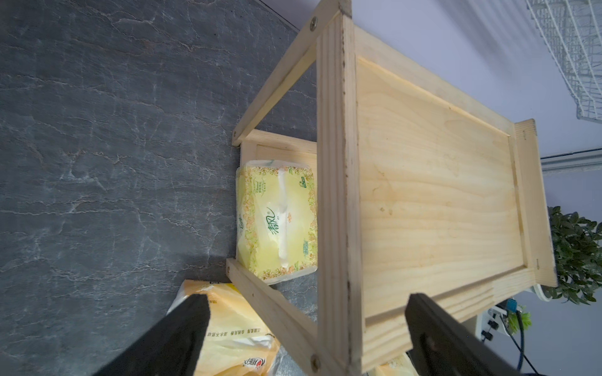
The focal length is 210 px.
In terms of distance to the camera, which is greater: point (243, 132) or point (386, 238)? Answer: Point (243, 132) is further away.
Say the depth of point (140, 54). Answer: Roughly 25.2 cm.
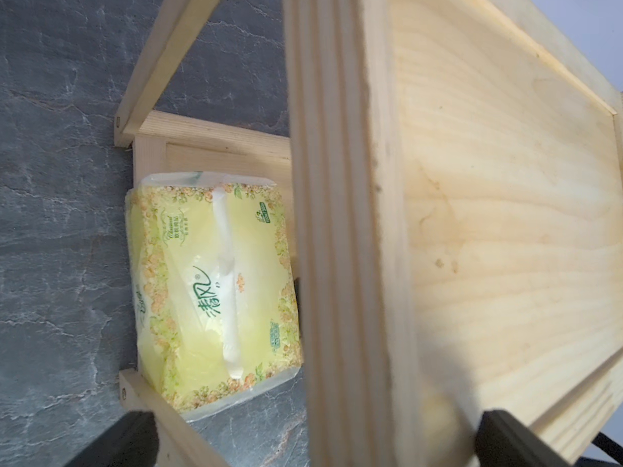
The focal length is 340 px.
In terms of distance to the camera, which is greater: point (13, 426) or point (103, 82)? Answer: Point (103, 82) is further away.
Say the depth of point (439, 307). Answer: Roughly 9.0 cm.
